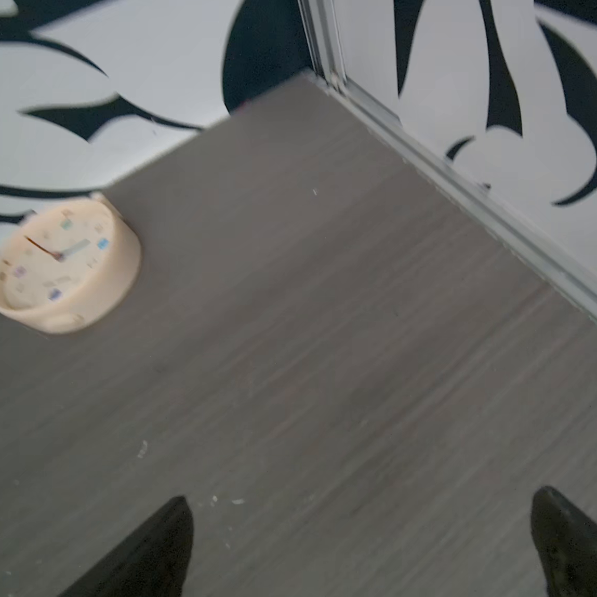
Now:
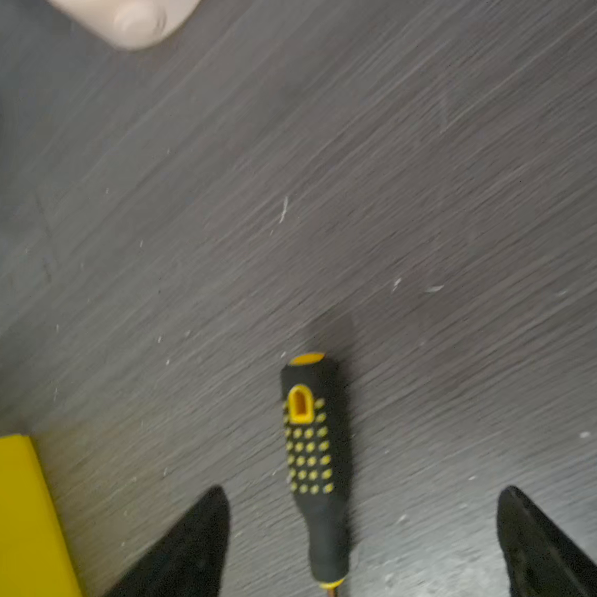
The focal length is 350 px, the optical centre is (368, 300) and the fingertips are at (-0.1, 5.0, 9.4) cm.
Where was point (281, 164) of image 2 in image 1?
[146, 416]
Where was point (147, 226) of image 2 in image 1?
[27, 467]
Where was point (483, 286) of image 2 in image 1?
[268, 496]
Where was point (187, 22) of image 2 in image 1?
[102, 319]
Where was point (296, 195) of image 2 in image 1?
[153, 438]
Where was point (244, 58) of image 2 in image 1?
[134, 345]
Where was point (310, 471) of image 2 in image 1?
out of view
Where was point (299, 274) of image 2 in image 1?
[146, 497]
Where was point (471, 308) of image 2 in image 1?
[260, 513]
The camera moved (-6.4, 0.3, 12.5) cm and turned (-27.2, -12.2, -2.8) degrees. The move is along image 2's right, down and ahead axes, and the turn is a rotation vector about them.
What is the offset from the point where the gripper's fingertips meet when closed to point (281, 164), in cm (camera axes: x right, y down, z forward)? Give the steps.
Same point in image 1: (146, 416)
Lens distortion: small, but non-square pixels can throw off triangulation
Depth by eye ≈ 18.4 cm
Right of the camera ≈ -4.6 cm
Down from the camera ≈ -6.7 cm
Offset = (right, down, depth) - fingertips = (-4.6, -6.7, 18.4) - (-0.1, 5.0, 9.4) = (-4.5, -11.7, 9.0) cm
Is that point where the fingertips would close? no
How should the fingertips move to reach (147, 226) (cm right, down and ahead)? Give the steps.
Same point in image 1: (27, 467)
Lens distortion: small, but non-square pixels can throw off triangulation
Depth by eye ≈ 21.4 cm
Right of the camera ≈ -13.5 cm
Down from the camera ≈ -4.3 cm
Offset = (right, down, depth) - fingertips = (-13.5, -4.3, 21.4) - (-0.1, 5.0, 9.4) = (-13.4, -9.3, 12.0) cm
Is that point where the fingertips would close? no
